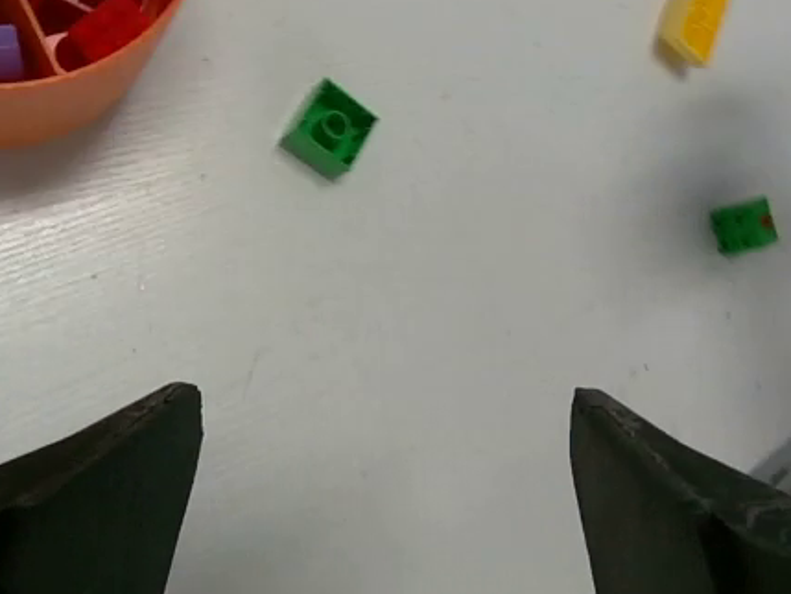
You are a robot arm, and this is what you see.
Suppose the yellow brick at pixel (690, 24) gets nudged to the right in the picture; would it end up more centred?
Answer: No
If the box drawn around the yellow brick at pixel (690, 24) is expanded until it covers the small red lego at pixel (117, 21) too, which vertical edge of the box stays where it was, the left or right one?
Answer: Right
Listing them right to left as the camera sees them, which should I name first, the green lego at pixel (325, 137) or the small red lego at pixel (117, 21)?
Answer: The green lego
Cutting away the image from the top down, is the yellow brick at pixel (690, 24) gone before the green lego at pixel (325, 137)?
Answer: Yes
